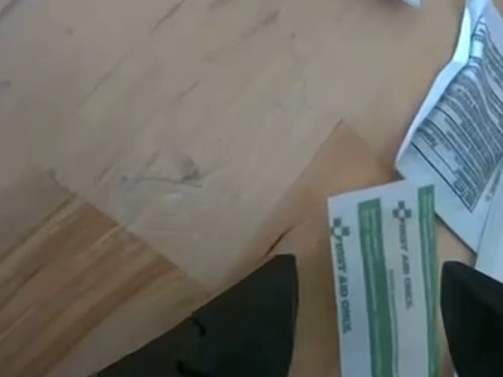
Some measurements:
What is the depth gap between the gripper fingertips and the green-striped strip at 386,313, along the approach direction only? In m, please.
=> ~0.009 m.
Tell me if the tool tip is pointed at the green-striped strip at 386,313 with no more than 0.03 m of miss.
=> Yes.
